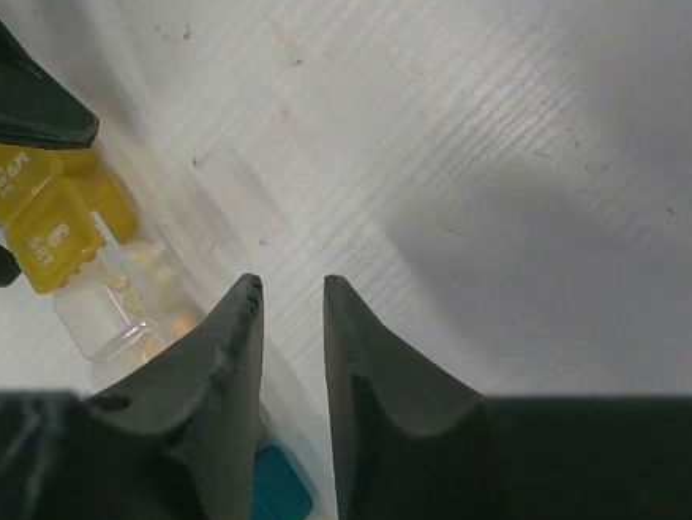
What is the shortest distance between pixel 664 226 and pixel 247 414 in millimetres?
117

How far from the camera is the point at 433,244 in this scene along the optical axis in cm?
18.3

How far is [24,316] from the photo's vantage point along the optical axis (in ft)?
0.839

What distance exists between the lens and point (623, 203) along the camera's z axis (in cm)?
16.2

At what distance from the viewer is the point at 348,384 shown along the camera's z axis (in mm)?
89

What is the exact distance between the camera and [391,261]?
0.189m

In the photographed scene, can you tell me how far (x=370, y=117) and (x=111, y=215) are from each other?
0.098 m

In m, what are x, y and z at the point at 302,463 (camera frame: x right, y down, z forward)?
(-0.015, 0.070, 0.216)

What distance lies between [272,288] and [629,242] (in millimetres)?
108

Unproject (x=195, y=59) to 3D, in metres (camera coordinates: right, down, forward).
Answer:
(-0.051, -0.068, 0.200)

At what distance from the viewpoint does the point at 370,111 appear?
7.15 inches

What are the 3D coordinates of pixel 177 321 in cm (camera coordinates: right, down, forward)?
(-5.9, 2.1, 21.3)

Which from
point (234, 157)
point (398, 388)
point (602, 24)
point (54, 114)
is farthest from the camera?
point (234, 157)

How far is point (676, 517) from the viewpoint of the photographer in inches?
1.27

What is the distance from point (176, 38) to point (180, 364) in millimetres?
147

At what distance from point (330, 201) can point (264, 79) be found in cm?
4.5

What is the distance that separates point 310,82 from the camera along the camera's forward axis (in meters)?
0.187

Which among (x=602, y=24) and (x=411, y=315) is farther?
(x=411, y=315)

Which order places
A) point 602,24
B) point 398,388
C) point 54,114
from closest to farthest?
point 398,388 → point 602,24 → point 54,114

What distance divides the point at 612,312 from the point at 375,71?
9.3cm

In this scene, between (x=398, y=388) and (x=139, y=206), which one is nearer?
(x=398, y=388)

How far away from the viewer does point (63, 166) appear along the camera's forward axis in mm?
204

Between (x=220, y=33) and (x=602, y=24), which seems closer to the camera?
(x=602, y=24)
